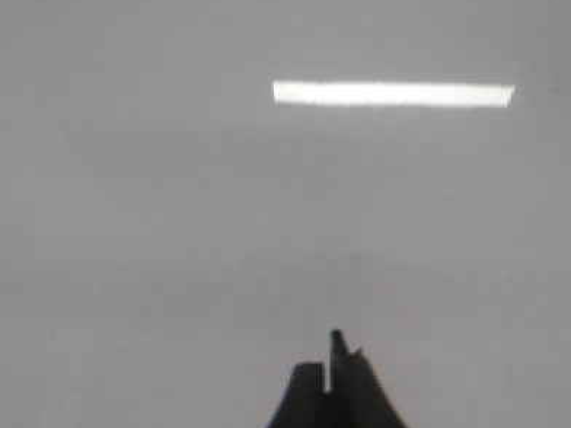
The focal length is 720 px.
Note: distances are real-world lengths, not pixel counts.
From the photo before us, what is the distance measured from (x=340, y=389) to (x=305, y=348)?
274 millimetres

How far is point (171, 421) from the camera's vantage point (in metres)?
0.383

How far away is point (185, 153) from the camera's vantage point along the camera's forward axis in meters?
0.363

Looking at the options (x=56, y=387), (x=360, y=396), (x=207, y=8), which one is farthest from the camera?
(x=56, y=387)

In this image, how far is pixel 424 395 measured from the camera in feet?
1.222

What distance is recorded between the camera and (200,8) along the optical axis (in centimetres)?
35.3

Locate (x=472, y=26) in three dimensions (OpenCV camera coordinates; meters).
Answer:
(0.091, -0.091, 0.347)

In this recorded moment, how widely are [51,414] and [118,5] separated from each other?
0.213 meters

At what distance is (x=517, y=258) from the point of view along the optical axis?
1.181 feet

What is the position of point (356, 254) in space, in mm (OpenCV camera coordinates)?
(36, 20, 365)

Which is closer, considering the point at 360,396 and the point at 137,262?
the point at 360,396

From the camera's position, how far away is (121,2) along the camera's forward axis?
1.166ft

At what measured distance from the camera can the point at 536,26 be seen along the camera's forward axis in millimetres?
345

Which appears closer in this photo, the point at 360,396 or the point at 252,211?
the point at 360,396

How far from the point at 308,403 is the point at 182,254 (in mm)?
279

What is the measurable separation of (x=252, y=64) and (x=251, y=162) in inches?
1.89

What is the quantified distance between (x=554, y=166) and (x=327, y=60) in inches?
4.92

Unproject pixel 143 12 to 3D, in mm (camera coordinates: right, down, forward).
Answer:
(-69, -98, 355)

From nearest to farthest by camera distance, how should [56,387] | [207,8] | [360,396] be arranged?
[360,396] → [207,8] → [56,387]

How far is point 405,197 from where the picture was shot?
36.0 cm

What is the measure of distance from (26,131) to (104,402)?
0.145 m

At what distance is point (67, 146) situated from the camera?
366 millimetres
